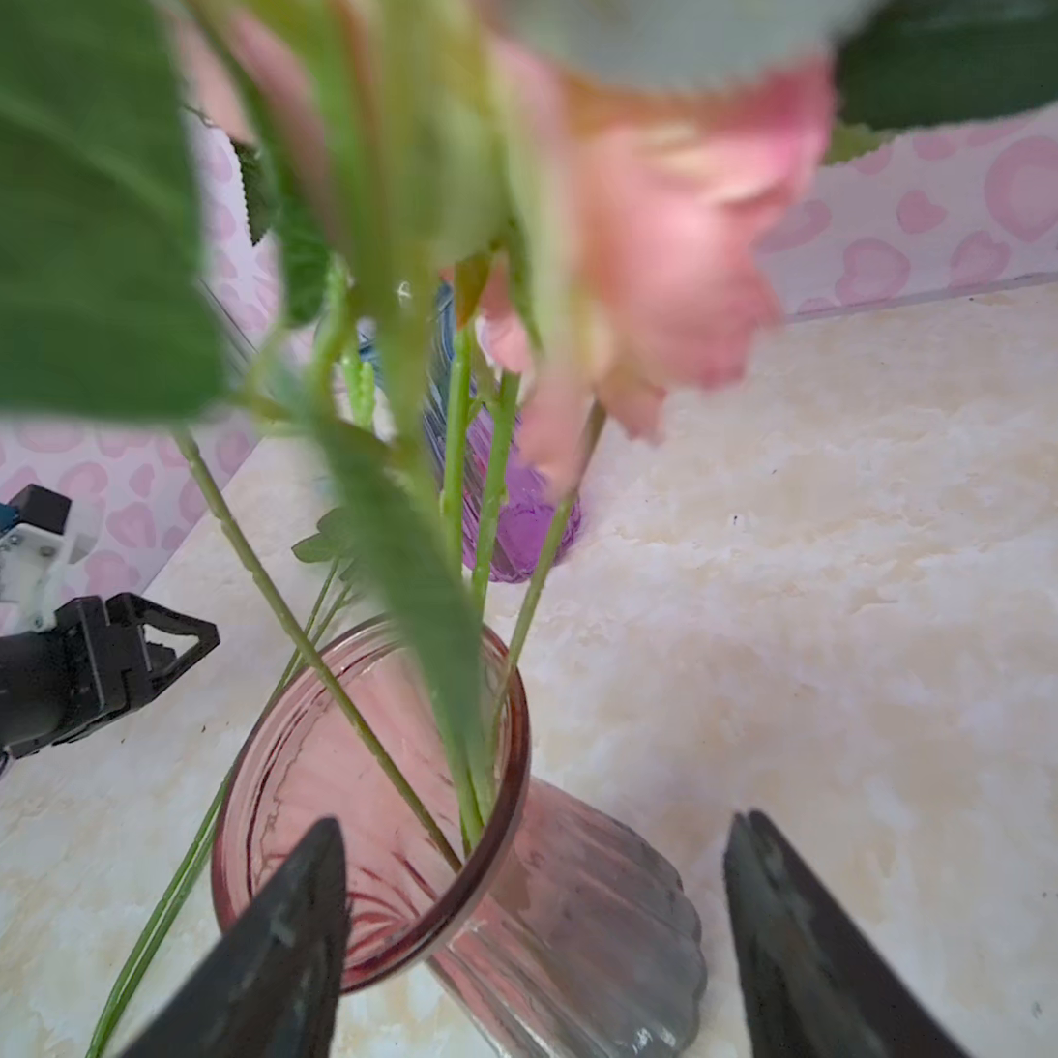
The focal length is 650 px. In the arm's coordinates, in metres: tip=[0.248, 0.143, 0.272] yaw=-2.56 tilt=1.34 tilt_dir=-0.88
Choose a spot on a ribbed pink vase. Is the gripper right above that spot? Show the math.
Ribbed pink vase: pixel (554, 939)
Going straight down, the gripper lands: below the image
Error right in the image ≈ -0.056 m
Error up in the image ≈ 0.032 m
Image right, in the arm's axes = (cos(yaw), sin(yaw)) = (cos(-2.56), sin(-2.56)) = (-0.836, -0.549)
Image up, in the arm's axes = (-sin(yaw), cos(yaw)) = (0.549, -0.836)
Move = error right * image right + error up * image up = -0.056 * (-0.836, -0.549) + 0.032 * (0.549, -0.836) = (0.064, 0.004) m
Target = tip + move = (0.248, 0.143) + (0.064, 0.004) = (0.312, 0.147) m
Length of the move = sqrt(0.064^2 + 0.004^2) = 0.064 m
Lined up (within 0.02 m)? 0.064 >= 0.02, so no
